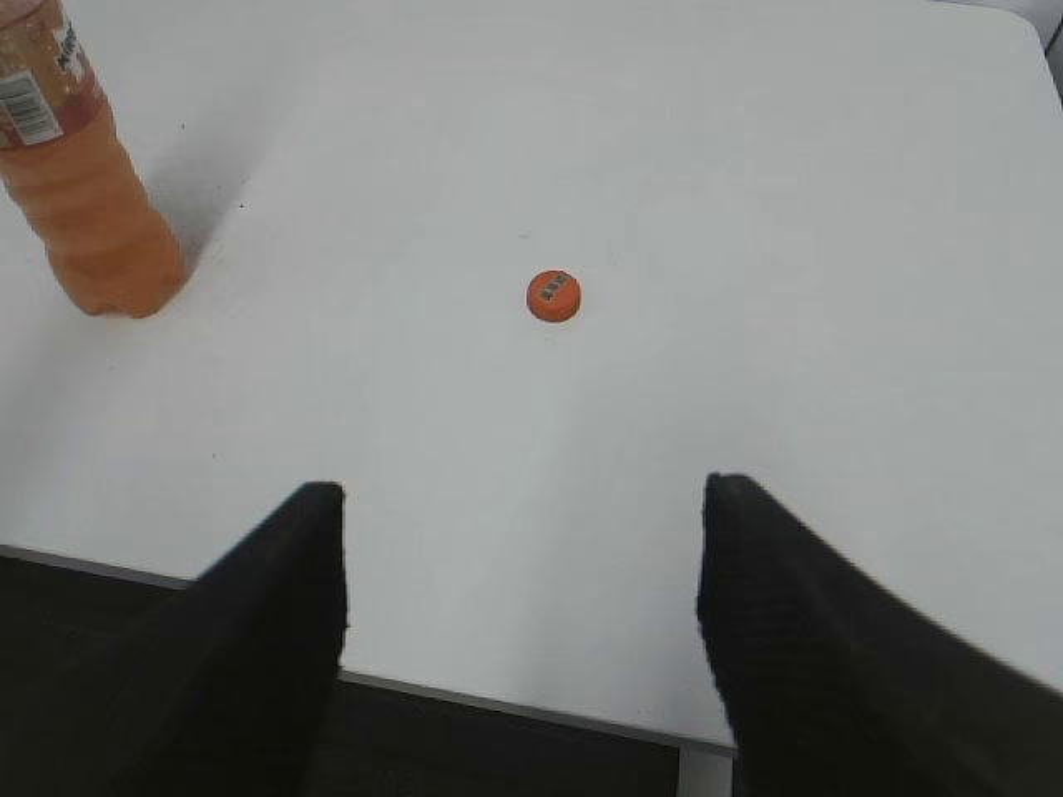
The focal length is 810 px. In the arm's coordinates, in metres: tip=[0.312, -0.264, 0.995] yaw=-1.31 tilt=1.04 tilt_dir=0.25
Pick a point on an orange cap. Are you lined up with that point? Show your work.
Orange cap: pixel (555, 294)
Going straight down, the gripper lands at: (512, 781)
Gap right in the picture ≈ 0.025 m
Gap up in the picture ≈ 0.224 m
Picture right, in the arm's axes = (cos(yaw), sin(yaw)) = (cos(-1.31), sin(-1.31)) = (0.258, -0.966)
Picture up, in the arm's axes = (-sin(yaw), cos(yaw)) = (0.966, 0.258)
Move = gap right × picture right + gap up × picture up = 0.025 × (0.258, -0.966) + 0.224 × (0.966, 0.258) = (0.223, 0.034) m
New position = tip + move = (0.312, -0.264) + (0.223, 0.034) = (0.535, -0.230) m
Length of the move = √(0.223² + 0.034²) = 0.226 m
Lined up (within 0.02 m)? 0.226 ≥ 0.02, so no
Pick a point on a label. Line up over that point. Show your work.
Label: pixel (50, 87)
Going straight down, the gripper lands at: (512, 781)
Gap right in the picture ≈ -0.184 m
Gap up in the picture ≈ 0.237 m
Picture right, in the arm's axes = (cos(yaw), sin(yaw)) = (cos(-1.31), sin(-1.31)) = (0.258, -0.966)
Picture up, in the arm's axes = (-sin(yaw), cos(yaw)) = (0.966, 0.258)
Move = gap right × picture right + gap up × picture up = -0.184 × (0.258, -0.966) + 0.237 × (0.966, 0.258) = (0.181, 0.239) m
New position = tip + move = (0.312, -0.264) + (0.181, 0.239) = (0.493, -0.025) m
Length of the move = √(0.181² + 0.239²) = 0.300 m
Lined up to begin with (within 0.02 m)? 0.300 ≥ 0.02, so no
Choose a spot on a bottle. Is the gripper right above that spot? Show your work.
Bottle: pixel (117, 258)
Going straight down, the gripper lands at: (512, 781)
Gap right in the picture ≈ -0.190 m
Gap up in the picture ≈ 0.228 m
Picture right, in the arm's axes = (cos(yaw), sin(yaw)) = (cos(-1.31), sin(-1.31)) = (0.258, -0.966)
Picture up, in the arm's axes = (-sin(yaw), cos(yaw)) = (0.966, 0.258)
Move = gap right × picture right + gap up × picture up = -0.190 × (0.258, -0.966) + 0.228 × (0.966, 0.258) = (0.171, 0.242) m
New position = tip + move = (0.312, -0.264) + (0.171, 0.242) = (0.483, -0.022) m
Length of the move = √(0.171² + 0.242²) = 0.296 m
Lined up (within 0.02 m)? 0.296 ≥ 0.02, so no
